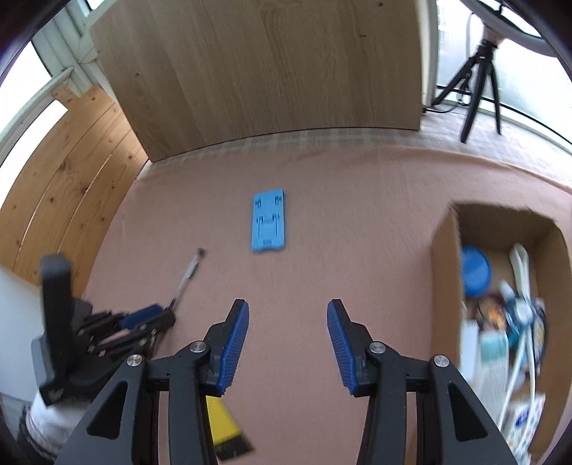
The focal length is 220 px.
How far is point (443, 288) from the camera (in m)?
0.148
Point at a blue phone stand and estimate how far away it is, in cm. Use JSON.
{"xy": [269, 221], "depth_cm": 24.5}
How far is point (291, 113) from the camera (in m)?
0.307
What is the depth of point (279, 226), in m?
0.239
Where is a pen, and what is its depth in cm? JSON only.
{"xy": [188, 277], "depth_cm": 24.4}
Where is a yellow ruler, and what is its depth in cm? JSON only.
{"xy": [222, 422], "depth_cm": 15.7}
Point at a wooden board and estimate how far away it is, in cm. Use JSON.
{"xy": [257, 72], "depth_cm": 25.3}
